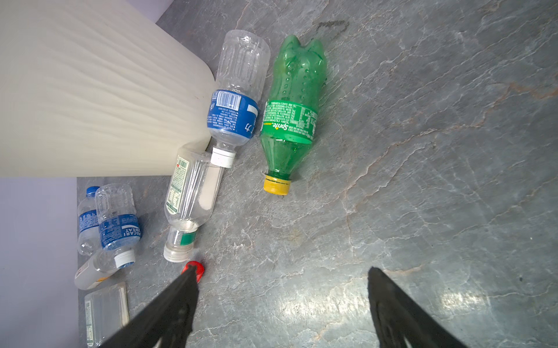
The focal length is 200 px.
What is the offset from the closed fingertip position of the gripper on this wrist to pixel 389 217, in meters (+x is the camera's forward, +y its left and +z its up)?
(0.105, -0.110, 0.003)

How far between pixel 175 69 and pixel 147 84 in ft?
0.164

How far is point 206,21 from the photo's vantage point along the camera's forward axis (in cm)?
37.2

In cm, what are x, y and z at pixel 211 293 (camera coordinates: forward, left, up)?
(31.1, 11.3, -18.9)

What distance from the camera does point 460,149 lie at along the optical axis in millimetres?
177

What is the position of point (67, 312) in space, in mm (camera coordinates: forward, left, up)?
(563, 619, -391)

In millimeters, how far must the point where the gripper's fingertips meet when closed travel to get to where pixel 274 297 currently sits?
195

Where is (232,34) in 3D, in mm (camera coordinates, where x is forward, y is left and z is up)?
(241, 61, 154)

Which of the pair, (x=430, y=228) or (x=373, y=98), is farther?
(x=373, y=98)

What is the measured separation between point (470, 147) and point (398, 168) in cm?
5.8

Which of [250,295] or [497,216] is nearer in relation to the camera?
[497,216]

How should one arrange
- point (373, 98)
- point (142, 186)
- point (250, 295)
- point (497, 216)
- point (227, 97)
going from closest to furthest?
1. point (497, 216)
2. point (373, 98)
3. point (227, 97)
4. point (250, 295)
5. point (142, 186)

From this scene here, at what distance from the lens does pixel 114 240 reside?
37.4 cm

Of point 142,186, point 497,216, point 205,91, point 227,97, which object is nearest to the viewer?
point 497,216

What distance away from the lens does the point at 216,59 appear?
0.348 m

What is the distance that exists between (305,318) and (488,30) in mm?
330

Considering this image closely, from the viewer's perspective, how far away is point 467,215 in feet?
0.560

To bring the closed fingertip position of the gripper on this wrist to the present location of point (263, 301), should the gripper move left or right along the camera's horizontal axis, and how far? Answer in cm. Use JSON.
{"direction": "left", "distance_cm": 2.4}

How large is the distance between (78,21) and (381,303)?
30.4 cm

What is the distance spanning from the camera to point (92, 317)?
1.265 ft

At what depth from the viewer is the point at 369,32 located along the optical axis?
22.3cm

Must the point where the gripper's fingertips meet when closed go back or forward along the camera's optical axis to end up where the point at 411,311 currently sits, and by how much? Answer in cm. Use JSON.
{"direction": "back", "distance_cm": 2.8}

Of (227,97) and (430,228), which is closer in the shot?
(430,228)

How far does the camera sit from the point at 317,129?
24.5 centimetres

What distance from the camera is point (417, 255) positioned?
186 millimetres

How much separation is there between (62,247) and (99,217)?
0.383 meters

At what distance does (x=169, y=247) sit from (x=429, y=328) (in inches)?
13.02
